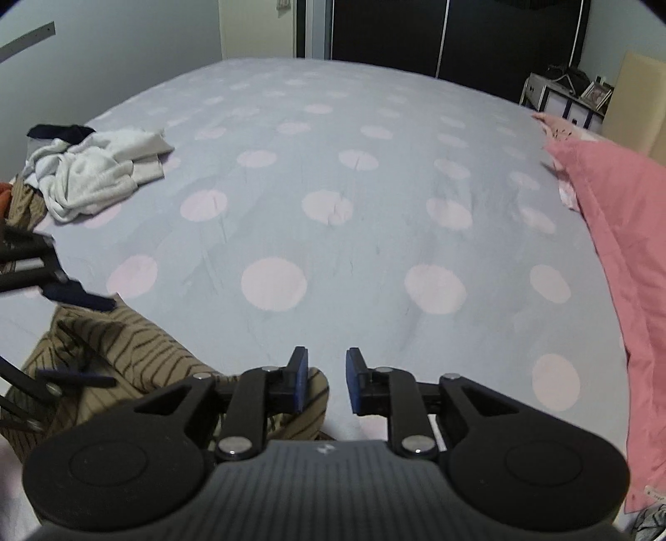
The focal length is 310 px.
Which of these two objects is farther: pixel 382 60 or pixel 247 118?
pixel 382 60

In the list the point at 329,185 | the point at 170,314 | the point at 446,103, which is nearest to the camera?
the point at 170,314

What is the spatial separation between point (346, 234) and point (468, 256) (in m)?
0.156

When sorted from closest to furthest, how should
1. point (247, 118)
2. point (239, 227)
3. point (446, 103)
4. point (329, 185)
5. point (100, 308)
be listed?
1. point (100, 308)
2. point (239, 227)
3. point (329, 185)
4. point (247, 118)
5. point (446, 103)

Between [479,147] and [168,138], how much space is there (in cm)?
69.5

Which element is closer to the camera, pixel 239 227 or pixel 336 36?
pixel 239 227

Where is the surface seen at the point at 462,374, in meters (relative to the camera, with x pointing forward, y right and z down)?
(0.265, 0.125, 0.087)

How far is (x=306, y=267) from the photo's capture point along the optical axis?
34.2cm

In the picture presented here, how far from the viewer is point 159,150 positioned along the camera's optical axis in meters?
0.476

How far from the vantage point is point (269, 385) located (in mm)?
93

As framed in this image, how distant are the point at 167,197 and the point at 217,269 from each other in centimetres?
18.7

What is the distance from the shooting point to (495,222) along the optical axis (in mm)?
417

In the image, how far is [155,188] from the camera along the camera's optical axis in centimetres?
43.5

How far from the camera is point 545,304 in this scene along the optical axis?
32.1 centimetres

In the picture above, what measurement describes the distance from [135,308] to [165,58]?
7.622ft

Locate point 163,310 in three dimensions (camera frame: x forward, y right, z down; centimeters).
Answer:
(29.4, -17.4, 3.0)

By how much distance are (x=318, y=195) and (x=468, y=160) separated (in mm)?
332

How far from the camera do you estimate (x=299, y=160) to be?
493mm

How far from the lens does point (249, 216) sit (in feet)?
1.295

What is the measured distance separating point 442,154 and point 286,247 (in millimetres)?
389

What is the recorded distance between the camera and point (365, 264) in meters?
0.348

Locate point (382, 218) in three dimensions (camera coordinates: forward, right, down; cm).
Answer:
(40.3, 7.1, -8.5)

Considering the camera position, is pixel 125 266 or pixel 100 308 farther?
pixel 125 266
